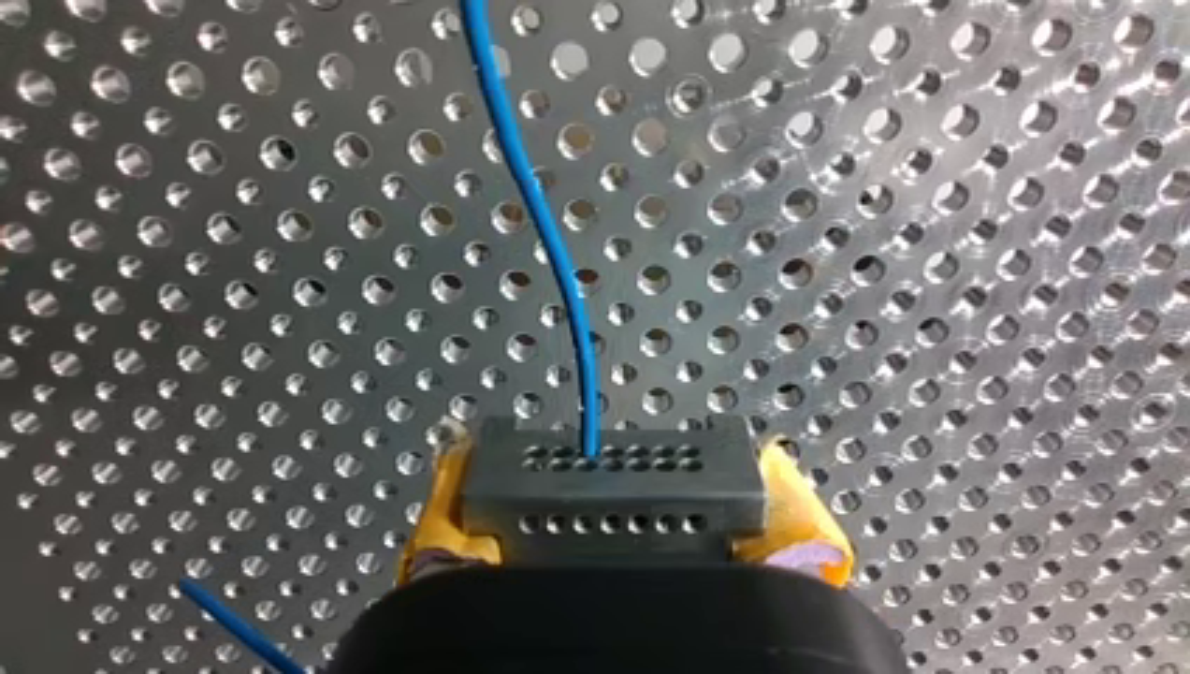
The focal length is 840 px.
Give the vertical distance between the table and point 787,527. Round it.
13 cm.
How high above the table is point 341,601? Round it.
0 cm.
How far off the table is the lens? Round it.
23 cm.
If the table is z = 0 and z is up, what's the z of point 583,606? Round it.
16 cm.
